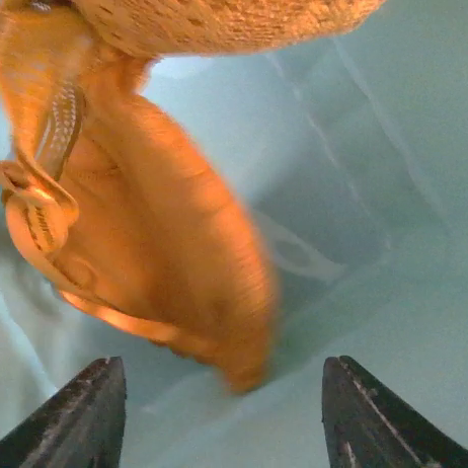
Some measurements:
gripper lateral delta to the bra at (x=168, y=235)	Left 2.0 cm
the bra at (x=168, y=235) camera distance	16.4 cm
